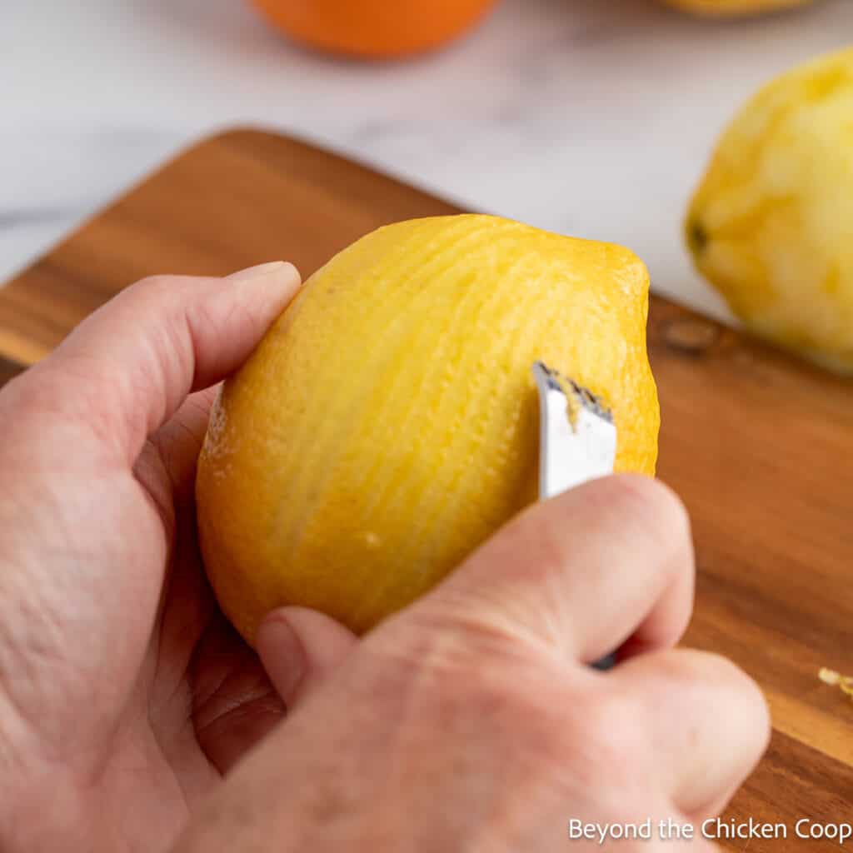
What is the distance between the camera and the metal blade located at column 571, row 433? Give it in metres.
0.294
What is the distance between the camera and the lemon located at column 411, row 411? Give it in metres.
0.299
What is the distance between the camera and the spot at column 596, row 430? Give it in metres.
0.297
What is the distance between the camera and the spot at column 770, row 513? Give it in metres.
0.422
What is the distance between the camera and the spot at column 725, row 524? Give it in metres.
0.419
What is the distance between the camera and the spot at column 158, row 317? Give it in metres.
0.321
